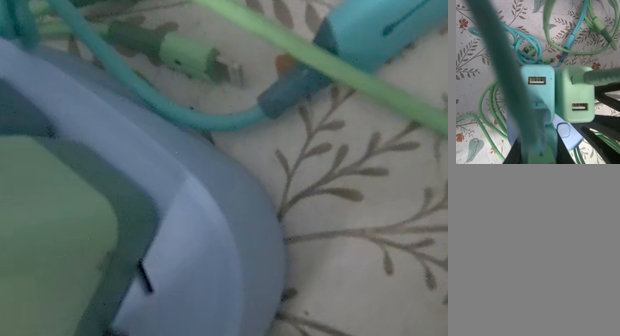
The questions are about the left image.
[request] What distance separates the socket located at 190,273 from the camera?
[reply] 3.3 inches
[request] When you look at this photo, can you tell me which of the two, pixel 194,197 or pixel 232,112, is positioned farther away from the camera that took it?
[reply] pixel 232,112
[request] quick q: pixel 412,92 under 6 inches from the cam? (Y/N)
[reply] Y
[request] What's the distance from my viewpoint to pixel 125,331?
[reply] 3.5 inches
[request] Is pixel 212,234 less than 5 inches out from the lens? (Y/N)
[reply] Y
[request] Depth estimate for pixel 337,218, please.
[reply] 4.0 inches
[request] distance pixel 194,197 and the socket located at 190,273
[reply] 0.5 inches
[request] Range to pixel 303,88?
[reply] 3.8 inches
